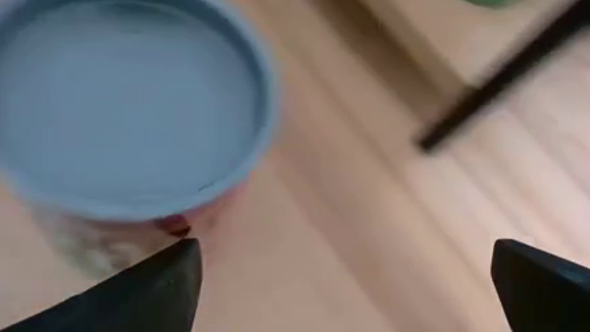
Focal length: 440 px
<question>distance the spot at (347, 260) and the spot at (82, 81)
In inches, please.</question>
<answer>roughly 4.9 inches</answer>
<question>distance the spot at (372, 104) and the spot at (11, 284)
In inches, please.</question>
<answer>roughly 6.7 inches</answer>
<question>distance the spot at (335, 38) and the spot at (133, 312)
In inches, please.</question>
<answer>roughly 7.6 inches</answer>
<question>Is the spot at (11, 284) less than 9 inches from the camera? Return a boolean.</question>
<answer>true</answer>
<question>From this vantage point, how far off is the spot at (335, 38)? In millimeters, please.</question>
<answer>roughly 236 millimeters</answer>
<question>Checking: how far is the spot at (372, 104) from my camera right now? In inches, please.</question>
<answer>roughly 8.8 inches</answer>
